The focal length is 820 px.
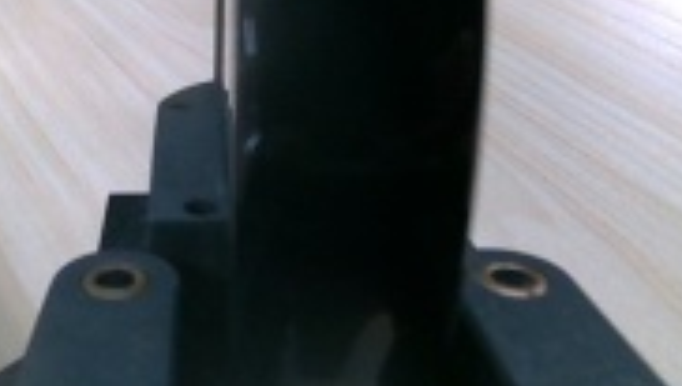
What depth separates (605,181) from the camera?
11.42 inches

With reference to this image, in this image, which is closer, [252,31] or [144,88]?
[252,31]

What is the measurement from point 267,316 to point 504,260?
27 millimetres

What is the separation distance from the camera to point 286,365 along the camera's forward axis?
0.235 feet

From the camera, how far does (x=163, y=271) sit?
75 mm

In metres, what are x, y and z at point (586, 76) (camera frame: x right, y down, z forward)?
(0.091, -0.045, 0.325)

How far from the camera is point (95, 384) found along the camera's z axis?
60mm

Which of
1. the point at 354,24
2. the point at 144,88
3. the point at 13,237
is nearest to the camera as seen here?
the point at 354,24

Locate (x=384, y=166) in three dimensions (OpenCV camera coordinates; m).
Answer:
(0.003, -0.002, 0.062)

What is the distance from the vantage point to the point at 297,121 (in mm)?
60

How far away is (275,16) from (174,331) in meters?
0.028

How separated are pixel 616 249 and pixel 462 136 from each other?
0.222m

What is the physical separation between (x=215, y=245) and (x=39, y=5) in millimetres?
357

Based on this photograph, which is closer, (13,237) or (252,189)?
(252,189)

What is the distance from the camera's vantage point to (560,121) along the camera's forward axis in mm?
310

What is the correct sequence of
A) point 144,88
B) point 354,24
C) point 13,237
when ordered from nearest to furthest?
point 354,24, point 13,237, point 144,88

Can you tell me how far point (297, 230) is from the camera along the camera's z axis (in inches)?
2.53

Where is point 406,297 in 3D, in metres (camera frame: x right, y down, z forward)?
(0.005, 0.008, 0.069)

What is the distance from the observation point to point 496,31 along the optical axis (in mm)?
348

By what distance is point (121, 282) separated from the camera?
75mm
